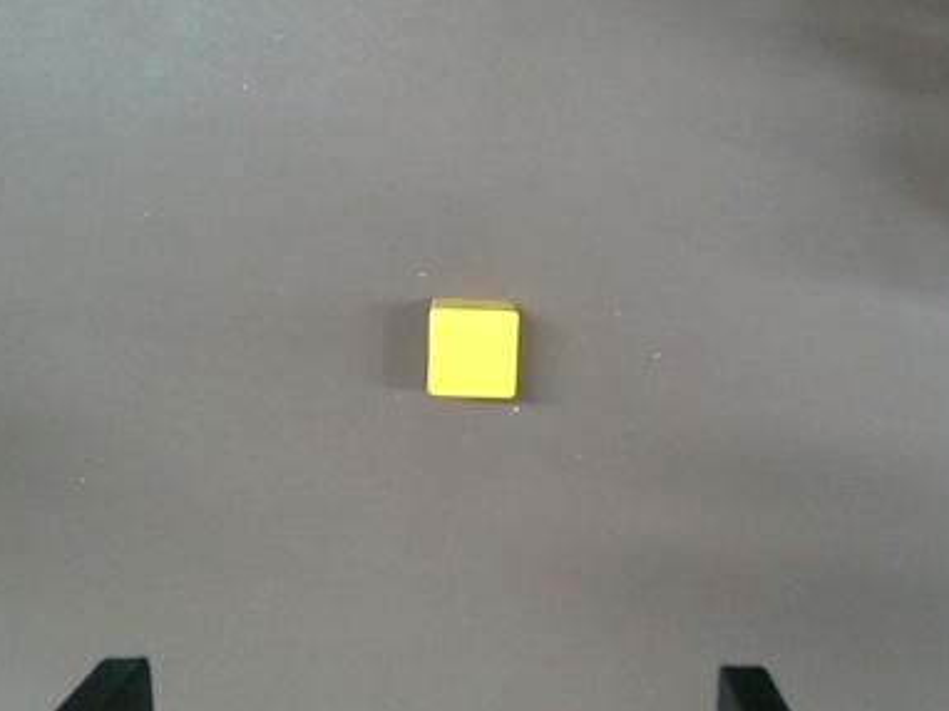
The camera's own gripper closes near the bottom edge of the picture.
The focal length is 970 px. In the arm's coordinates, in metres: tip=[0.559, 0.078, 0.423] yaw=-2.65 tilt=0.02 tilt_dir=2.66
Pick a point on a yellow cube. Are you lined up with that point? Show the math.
Yellow cube: at (470, 329)
Spot straight below the gripper: (473, 356)
Gap right in the picture ≈ -0.002 m
Gap up in the picture ≈ 0.016 m
Picture right, in the arm's axes = (cos(yaw), sin(yaw)) = (cos(-2.65), sin(-2.65)) = (-0.882, -0.472)
Picture up, in the arm's axes = (-sin(yaw), cos(yaw)) = (0.472, -0.882)
Move = gap right · picture right + gap up · picture up = -0.002 · (-0.882, -0.472) + 0.016 · (0.472, -0.882) = (0.009, -0.013) m
Target = tip + move = (0.559, 0.078) + (0.009, -0.013) = (0.568, 0.065) m
Distance to move = √(0.009² + (-0.013)²) = 0.016 m
Lined up (within 0.02 m)? 0.016 < 0.02, so yes
